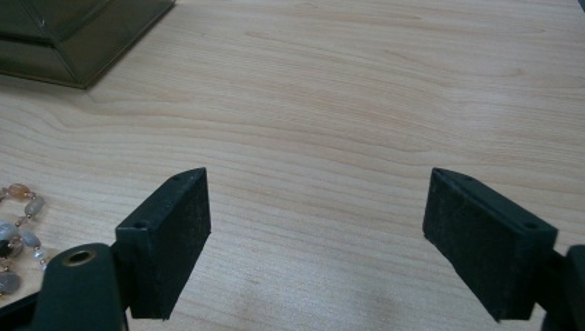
**How far back from the lens is the spot at (x=102, y=174)? Reply in plain English.**
0.171 m.

**closer one? the spot at (x=577, y=218) / the spot at (x=374, y=109)
Reply in plain English.**
The spot at (x=577, y=218) sits closer.

**Range to the spot at (x=367, y=262)? Reply in plain English.**
The depth is 0.137 m.

**Check whether the distance from the camera to the spot at (x=116, y=221) exceeds 0.06 m.**
Yes.

